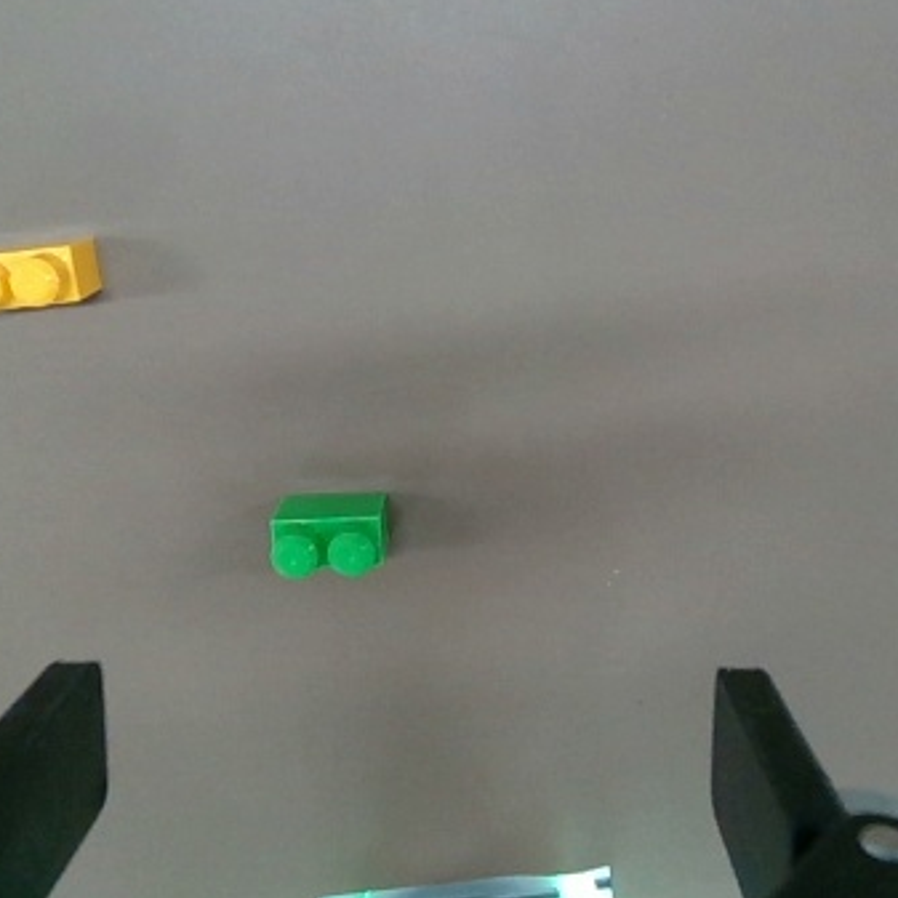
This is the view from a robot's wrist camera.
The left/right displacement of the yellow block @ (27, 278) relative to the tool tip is 0.226 meters to the left.
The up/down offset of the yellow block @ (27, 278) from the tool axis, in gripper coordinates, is 0.040 meters up.
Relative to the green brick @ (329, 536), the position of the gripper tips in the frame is lower.
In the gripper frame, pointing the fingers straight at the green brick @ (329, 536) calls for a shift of 0.075 meters to the left and 0.107 meters down.
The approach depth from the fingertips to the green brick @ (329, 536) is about 0.405 meters.
